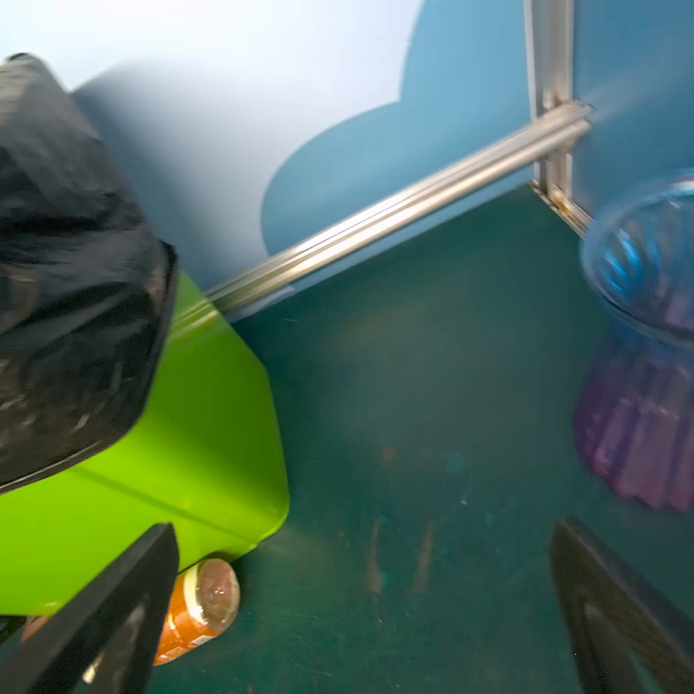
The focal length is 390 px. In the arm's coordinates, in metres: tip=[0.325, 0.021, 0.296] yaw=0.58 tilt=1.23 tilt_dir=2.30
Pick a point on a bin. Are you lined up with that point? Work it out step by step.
Bin: pixel (155, 480)
Going straight down, the gripper lands at: (496, 641)
Error right in the picture ≈ -0.196 m
Error up in the picture ≈ 0.081 m
Picture right, in the arm's axes = (cos(yaw), sin(yaw)) = (cos(0.58), sin(0.58)) = (0.836, 0.548)
Picture up, in the arm's axes = (-sin(yaw), cos(yaw)) = (-0.548, 0.836)
Move = error right × picture right + error up × picture up = -0.196 × (0.836, 0.548) + 0.081 × (-0.548, 0.836) = (-0.208, -0.040) m
Goal = tip + move = (0.325, 0.021) + (-0.208, -0.040) = (0.117, -0.019) m
Distance to move = √((-0.208)² + (-0.040)²) = 0.212 m
Lined up (within 0.02 m)? 0.212 ≥ 0.02, so no
